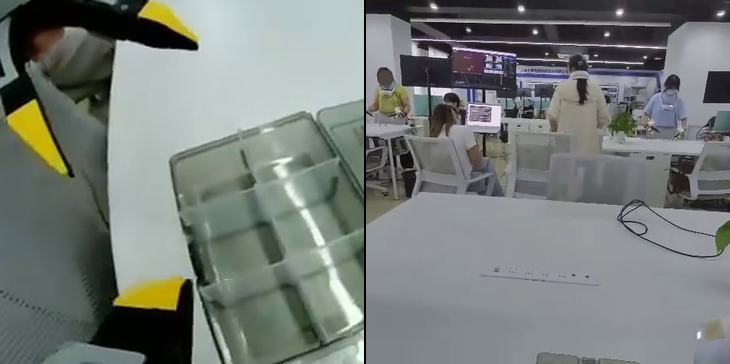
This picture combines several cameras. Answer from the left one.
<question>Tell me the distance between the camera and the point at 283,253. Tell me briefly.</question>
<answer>21.2 cm.</answer>
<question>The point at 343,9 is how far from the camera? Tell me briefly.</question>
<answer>I'd say 35.7 cm.</answer>
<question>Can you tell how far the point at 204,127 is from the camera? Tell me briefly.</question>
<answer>Somewhere near 30.7 cm.</answer>
